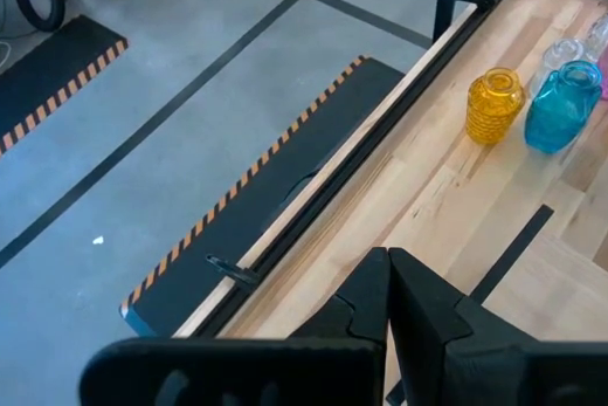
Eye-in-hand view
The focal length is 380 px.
I'm about to grab the small teal vase located at (562, 103). How wide is it? [meters] 0.064
longest dimension the small teal vase located at (562, 103)
[meters] 0.125
Could you estimate how far the small teal vase located at (562, 103) is from the camera? [meters] 0.449
